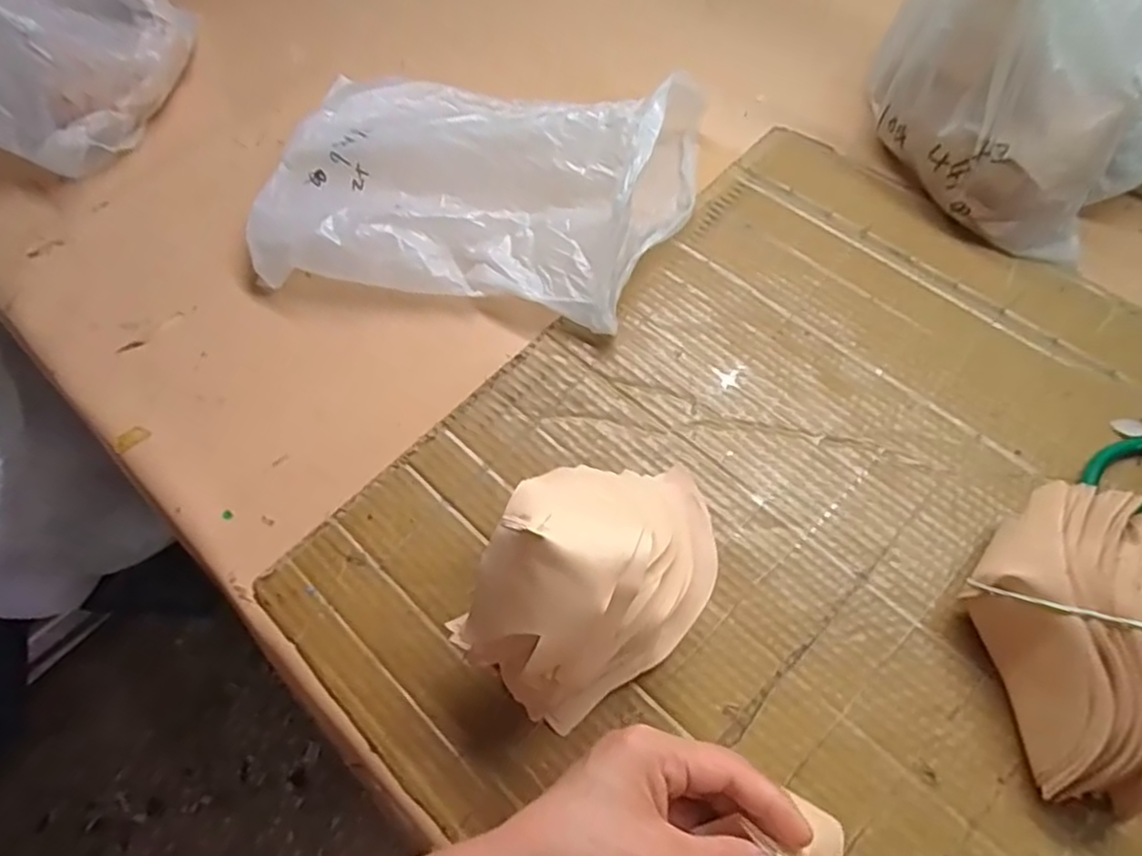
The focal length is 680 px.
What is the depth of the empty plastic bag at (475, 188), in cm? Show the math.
Edge pixels: (282, 154), (693, 210)
True size ≈ 35.0 cm
Size in the image = sqrt((693 - 282)^2 + (210 - 154)^2) = 415 px
Distance from the camera = focal length * true size / size in the image = 680 * 35.0 / 415 = 57.3 cm
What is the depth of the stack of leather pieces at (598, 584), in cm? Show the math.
Edge pixels: (692, 479), (502, 681)
True size ≈ 16.0 cm
Size in the image = sqrt((692 - 502)^2 + (681 - 479)^2) = 277 px
Distance from the camera = focal length * true size / size in the image = 680 * 16.0 / 277 = 39.3 cm
